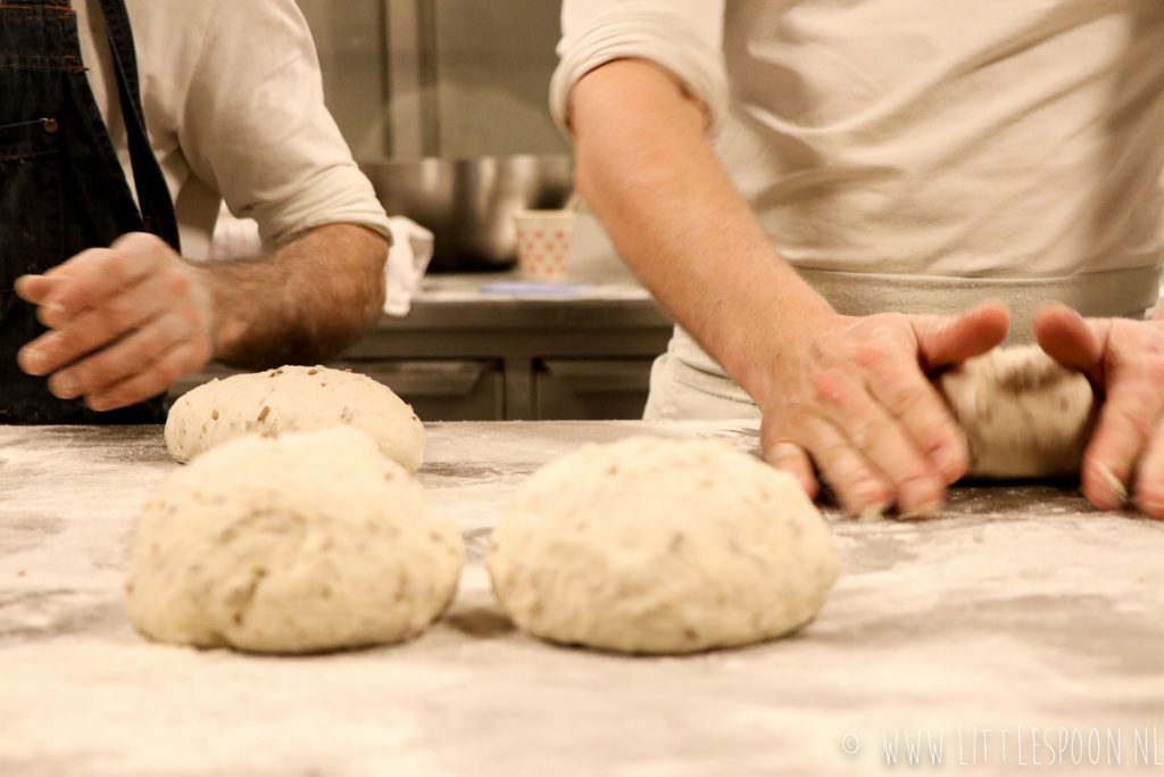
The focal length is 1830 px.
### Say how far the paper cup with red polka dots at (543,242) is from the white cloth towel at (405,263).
approximately 0.9 ft

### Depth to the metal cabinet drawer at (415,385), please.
approximately 7.4 ft

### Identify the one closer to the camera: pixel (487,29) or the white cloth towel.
the white cloth towel

